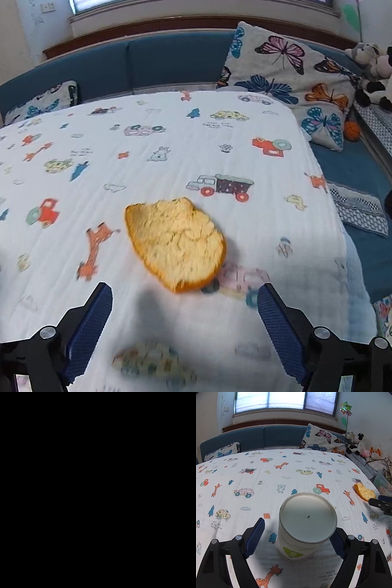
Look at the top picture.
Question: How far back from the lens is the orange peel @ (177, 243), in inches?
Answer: That's 5.7 in.

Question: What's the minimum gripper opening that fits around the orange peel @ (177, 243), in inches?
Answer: About 2.1 in, judging by the image.

